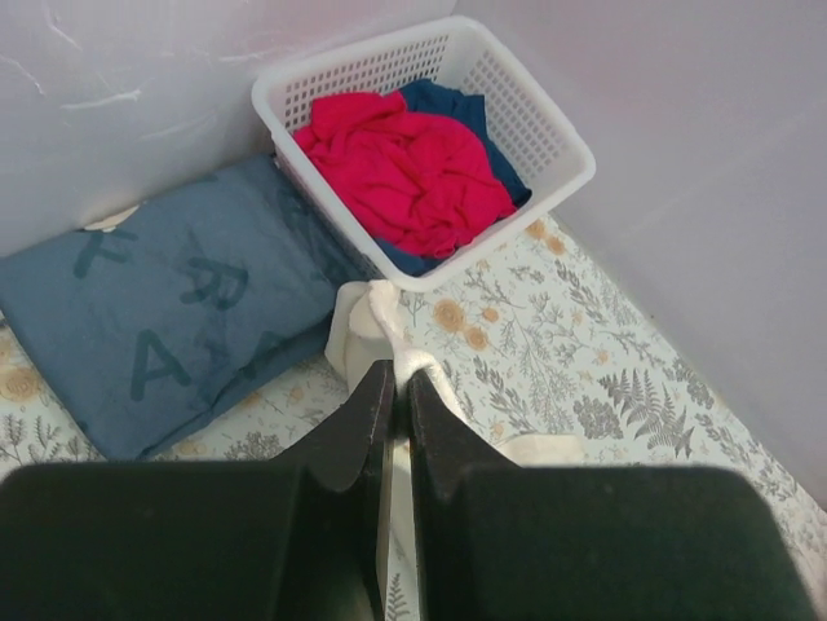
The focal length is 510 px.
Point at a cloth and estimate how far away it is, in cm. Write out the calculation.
Pixel: (157, 320)
Edges: (44, 377), (316, 218)
Apparent size = sqrt((316 - 44)^2 + (377 - 218)^2) = 315 px
True size: about 28.2 cm
Distance from the camera = focal length * true size / apparent size = 510 * 28.2 / 315 = 45.7 cm
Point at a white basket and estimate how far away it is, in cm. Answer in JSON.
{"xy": [452, 51], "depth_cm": 64.6}
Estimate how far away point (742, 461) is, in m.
0.671
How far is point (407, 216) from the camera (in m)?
0.553
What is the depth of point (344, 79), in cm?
55.1
